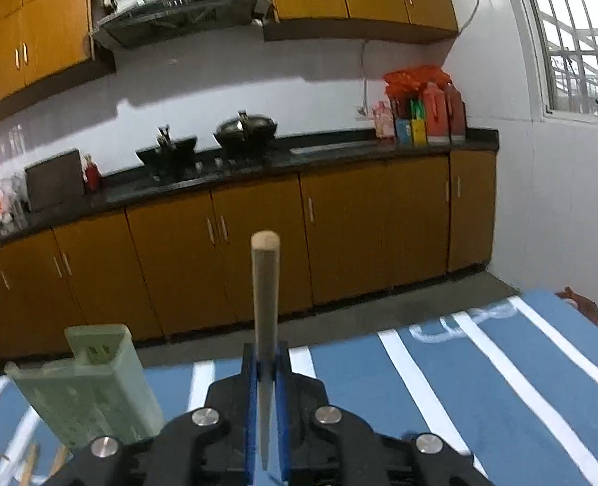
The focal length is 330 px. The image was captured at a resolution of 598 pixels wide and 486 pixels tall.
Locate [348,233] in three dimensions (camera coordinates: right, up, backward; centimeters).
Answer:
(23.0, 4.7, -150.5)

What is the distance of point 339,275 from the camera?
61.85 inches

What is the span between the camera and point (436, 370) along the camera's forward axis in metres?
0.365

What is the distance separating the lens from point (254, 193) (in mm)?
1351

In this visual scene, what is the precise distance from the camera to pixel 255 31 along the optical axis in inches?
63.77

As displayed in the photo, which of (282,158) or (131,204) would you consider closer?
(131,204)

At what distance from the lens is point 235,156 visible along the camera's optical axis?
5.092ft

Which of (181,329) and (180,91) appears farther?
(180,91)

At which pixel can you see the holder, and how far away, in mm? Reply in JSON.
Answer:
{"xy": [90, 394], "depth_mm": 212}

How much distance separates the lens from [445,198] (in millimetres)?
1563

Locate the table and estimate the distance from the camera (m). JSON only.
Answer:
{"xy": [532, 404], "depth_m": 0.274}

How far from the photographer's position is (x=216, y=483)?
0.057 meters

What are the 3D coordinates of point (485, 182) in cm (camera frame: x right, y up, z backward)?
(104.4, 35.4, -159.6)

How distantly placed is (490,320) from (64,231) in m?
1.531

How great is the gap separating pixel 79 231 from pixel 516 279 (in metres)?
2.254

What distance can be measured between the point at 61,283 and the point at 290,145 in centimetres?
144.2

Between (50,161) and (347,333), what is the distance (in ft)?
6.304

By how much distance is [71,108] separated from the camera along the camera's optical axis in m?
1.479

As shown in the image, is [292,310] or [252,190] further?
[292,310]
